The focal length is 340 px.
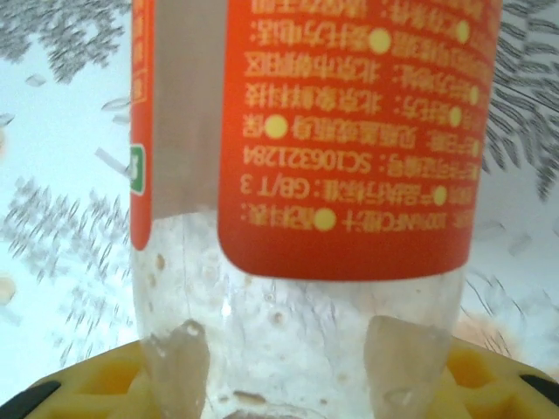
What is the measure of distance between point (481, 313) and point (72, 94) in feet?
0.559

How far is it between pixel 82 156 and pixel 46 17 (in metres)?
0.048

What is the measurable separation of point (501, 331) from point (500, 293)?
0.050 feet

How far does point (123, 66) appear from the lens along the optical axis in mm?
118

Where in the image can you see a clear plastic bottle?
(306, 175)

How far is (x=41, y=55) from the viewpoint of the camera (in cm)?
11.8

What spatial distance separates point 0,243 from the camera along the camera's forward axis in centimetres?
13.0

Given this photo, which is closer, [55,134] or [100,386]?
[100,386]

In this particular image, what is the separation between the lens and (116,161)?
12.3 centimetres

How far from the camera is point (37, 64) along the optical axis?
0.118 m

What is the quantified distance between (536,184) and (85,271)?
0.170m

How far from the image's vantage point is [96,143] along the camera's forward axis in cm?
12.2

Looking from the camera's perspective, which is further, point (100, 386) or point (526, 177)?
point (526, 177)

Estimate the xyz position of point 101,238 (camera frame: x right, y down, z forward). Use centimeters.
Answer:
(-6.8, 1.1, 12.8)

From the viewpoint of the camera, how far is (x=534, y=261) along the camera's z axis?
0.407 feet

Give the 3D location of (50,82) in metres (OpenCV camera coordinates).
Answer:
(-0.082, -0.045, 0.119)

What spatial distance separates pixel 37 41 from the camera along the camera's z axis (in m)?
0.117
